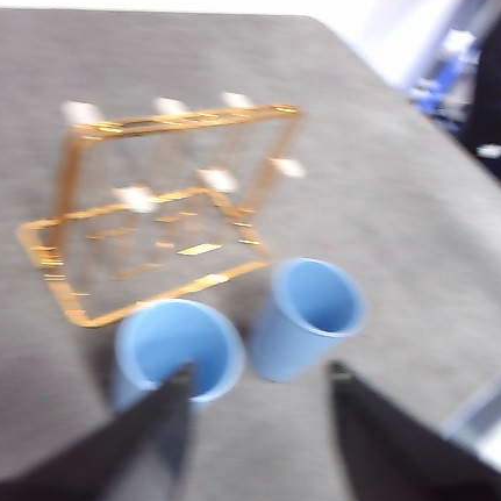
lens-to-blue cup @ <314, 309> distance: 50.6 centimetres
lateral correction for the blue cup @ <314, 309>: right 5.0 centimetres
